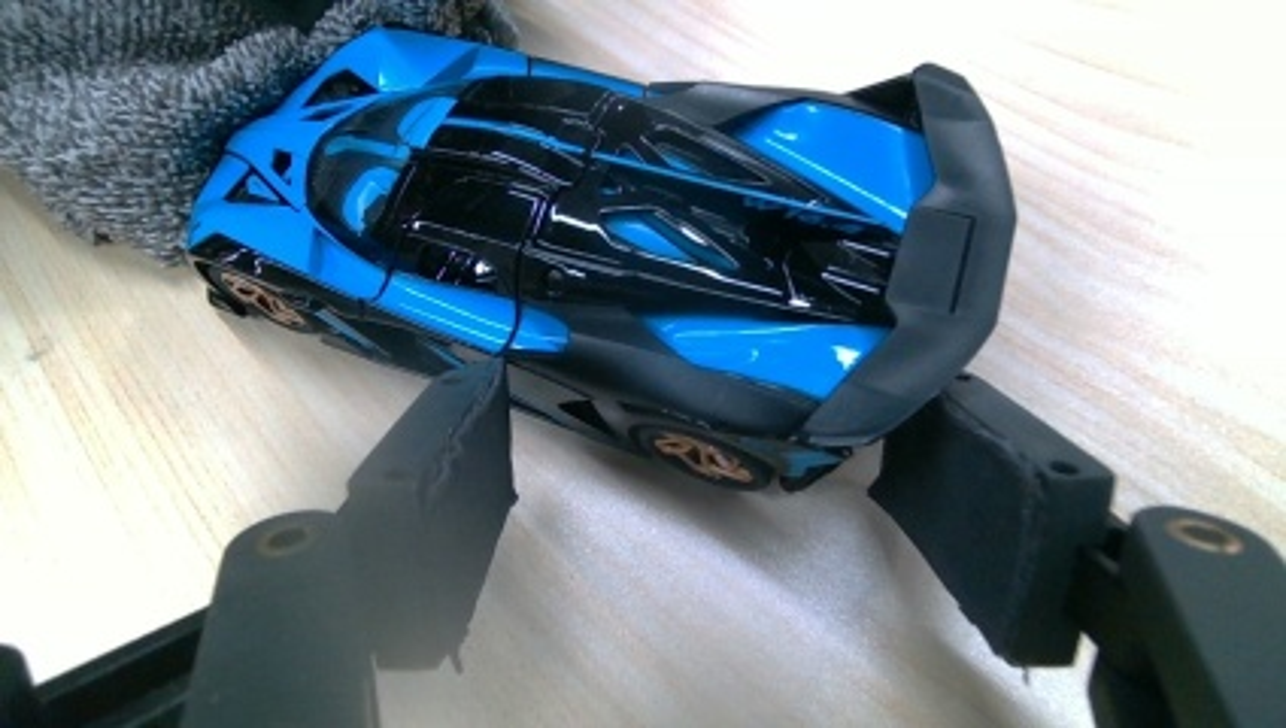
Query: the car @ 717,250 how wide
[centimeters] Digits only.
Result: 5.6
